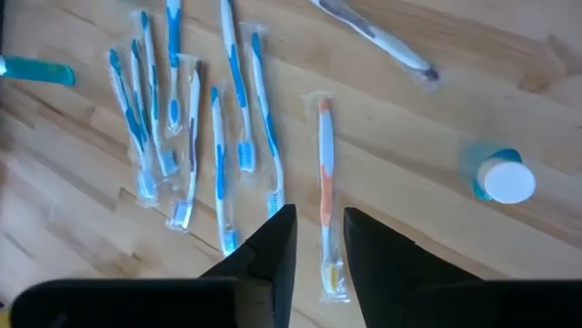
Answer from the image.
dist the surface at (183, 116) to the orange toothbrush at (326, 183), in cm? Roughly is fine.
Around 18 cm.

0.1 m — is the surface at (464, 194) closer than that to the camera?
no

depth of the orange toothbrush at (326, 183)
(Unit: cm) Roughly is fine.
Maybe 29 cm.

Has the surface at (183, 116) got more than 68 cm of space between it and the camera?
no

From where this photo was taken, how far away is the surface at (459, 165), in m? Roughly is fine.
It's 0.25 m away.

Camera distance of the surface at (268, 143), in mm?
Its depth is about 298 mm.

